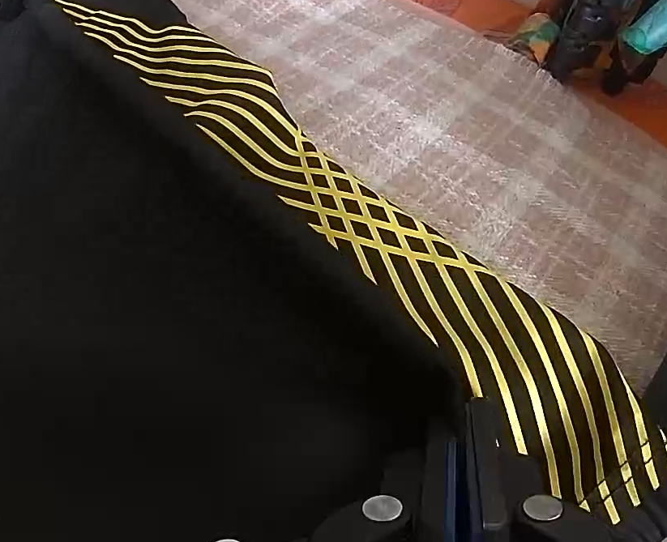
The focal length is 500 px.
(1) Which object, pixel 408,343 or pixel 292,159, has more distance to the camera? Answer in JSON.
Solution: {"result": "pixel 292,159"}
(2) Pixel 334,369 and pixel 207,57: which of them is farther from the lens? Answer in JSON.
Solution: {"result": "pixel 207,57"}
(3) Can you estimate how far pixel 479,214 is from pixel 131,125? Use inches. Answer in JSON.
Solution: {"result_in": 5.3}
